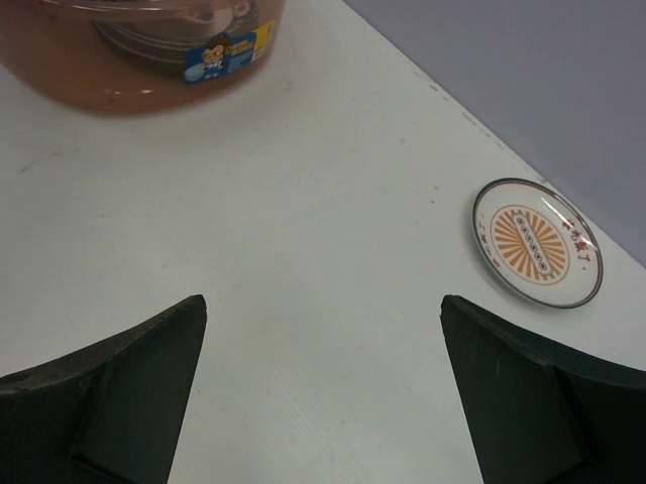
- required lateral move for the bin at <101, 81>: left
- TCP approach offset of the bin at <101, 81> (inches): 14
